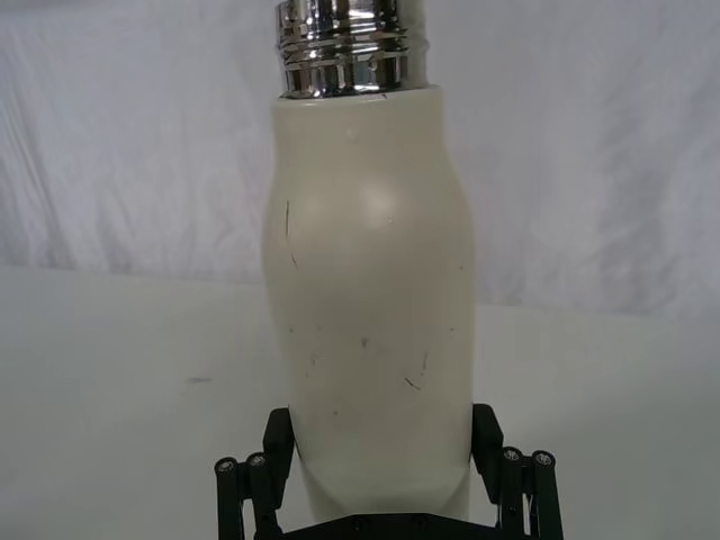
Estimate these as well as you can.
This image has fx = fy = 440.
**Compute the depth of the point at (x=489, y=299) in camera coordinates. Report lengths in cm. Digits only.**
49.3

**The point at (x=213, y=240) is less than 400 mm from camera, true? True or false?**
False

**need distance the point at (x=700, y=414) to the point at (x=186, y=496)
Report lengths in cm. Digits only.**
33.7

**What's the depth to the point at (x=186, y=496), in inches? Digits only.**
10.3

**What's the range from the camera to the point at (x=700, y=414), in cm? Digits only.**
29.7

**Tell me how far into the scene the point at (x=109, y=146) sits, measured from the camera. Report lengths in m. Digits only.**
0.580

